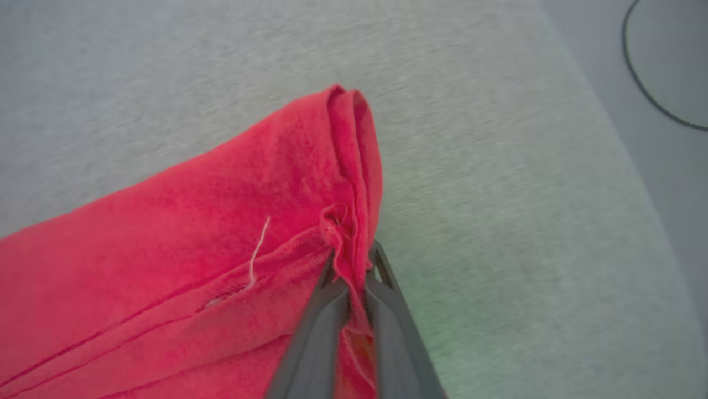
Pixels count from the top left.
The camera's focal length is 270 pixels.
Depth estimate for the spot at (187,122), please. ~0.160 meters.
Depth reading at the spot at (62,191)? ~0.152 meters.
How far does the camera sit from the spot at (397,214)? ~0.150 meters.
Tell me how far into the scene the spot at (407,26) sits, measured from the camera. ~0.180 meters.
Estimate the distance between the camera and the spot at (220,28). ~0.179 meters.
